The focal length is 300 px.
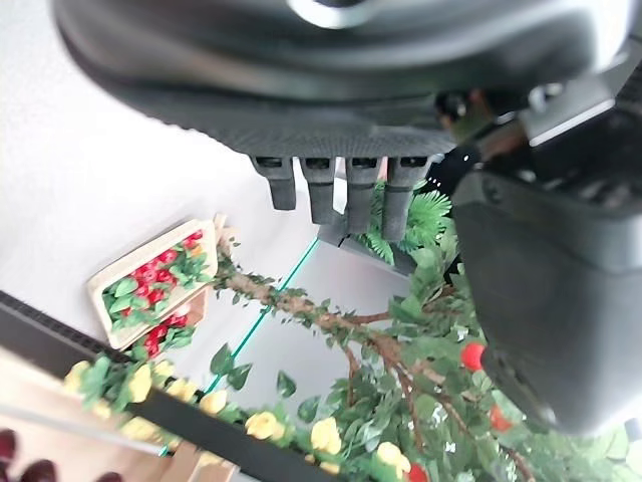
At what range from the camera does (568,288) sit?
0.064 metres

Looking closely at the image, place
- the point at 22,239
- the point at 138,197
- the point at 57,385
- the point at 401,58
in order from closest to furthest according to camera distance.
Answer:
the point at 401,58 → the point at 57,385 → the point at 22,239 → the point at 138,197

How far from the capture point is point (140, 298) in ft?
3.323

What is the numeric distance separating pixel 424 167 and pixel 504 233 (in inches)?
2.16

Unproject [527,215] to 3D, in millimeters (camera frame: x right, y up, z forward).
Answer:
(39, 8, 63)

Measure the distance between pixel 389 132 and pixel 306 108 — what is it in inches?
0.75

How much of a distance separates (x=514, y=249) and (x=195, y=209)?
1226 mm

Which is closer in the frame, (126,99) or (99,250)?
(126,99)

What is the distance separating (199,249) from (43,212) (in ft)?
1.866

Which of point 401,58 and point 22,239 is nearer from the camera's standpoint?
point 401,58

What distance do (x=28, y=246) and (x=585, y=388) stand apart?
934mm

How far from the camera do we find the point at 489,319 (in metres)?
0.095

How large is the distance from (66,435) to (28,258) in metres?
0.515

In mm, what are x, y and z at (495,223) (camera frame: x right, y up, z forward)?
(37, 7, 71)

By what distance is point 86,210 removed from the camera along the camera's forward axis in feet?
2.474

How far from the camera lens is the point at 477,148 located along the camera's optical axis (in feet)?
0.210

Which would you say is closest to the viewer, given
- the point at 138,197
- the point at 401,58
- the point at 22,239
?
the point at 401,58

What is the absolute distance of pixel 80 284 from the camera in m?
0.817

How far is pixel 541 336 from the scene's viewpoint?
77 mm

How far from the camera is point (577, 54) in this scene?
0.156 ft

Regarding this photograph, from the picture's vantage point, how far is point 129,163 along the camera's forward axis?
0.818 meters

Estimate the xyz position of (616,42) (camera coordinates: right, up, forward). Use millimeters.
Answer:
(43, 33, 46)

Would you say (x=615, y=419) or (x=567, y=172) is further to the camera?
(x=615, y=419)
